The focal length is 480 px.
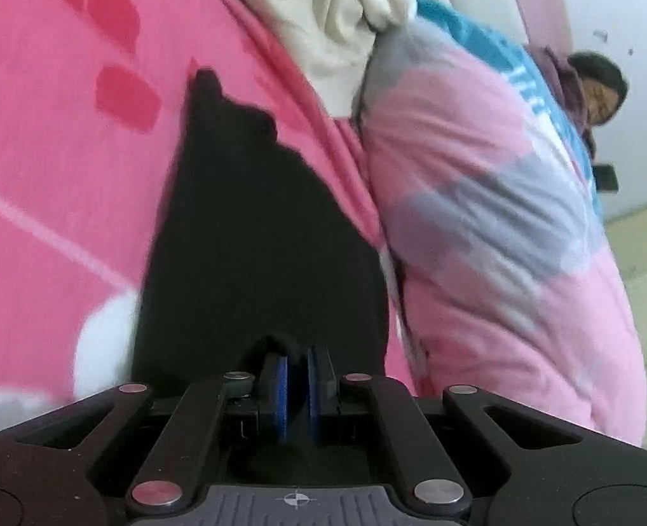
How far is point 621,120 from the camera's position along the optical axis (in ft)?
4.65

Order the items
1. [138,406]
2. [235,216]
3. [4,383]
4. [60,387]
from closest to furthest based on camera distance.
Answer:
[138,406] < [4,383] < [60,387] < [235,216]

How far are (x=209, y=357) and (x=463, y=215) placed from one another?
344 millimetres

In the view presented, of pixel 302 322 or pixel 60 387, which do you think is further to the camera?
pixel 302 322

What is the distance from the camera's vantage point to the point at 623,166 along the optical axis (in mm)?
1577

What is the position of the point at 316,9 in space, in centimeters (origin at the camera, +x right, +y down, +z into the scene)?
(-0.5, -28.0, 47.8)

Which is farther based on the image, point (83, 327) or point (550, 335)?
point (550, 335)

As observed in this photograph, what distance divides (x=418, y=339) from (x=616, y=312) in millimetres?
245

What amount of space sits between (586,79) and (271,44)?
0.95m

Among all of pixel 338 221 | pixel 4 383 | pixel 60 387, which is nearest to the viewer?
pixel 4 383

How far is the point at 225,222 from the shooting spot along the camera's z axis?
26.4cm

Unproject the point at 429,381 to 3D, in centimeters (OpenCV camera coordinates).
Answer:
(12.5, 13.8, 53.9)

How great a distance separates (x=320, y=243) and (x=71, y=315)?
0.21 m

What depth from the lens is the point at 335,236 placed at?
0.37 meters

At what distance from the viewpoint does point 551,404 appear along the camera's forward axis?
44.4 cm

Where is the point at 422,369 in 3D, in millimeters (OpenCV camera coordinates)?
(118, 126, 551)

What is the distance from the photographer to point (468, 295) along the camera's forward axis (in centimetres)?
49.4

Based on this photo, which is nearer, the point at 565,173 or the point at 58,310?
the point at 58,310

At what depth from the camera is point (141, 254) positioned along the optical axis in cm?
21.3

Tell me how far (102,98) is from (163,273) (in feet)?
0.31

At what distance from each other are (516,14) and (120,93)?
1.32 metres

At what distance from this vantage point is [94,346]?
0.17 meters

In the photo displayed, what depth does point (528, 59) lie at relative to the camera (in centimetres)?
62.4
